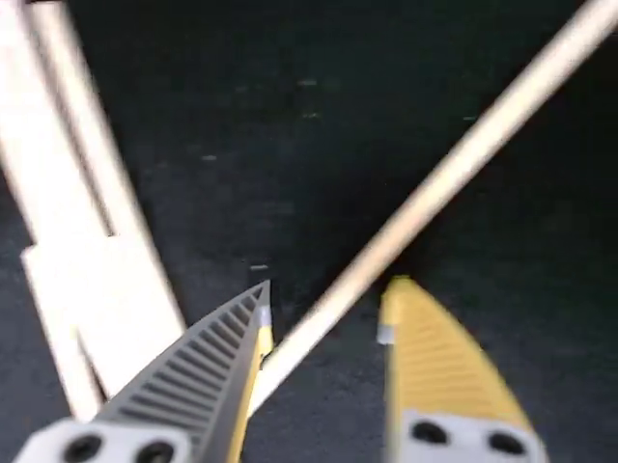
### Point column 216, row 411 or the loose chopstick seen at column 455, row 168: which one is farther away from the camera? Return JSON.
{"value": "loose chopstick seen at column 455, row 168"}

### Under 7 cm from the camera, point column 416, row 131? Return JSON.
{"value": false}

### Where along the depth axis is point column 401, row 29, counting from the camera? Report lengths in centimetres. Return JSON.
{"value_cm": 9}

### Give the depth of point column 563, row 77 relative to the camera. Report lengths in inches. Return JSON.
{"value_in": 4}

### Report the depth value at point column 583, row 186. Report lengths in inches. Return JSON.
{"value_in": 4}

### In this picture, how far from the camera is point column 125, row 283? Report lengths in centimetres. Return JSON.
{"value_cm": 12}

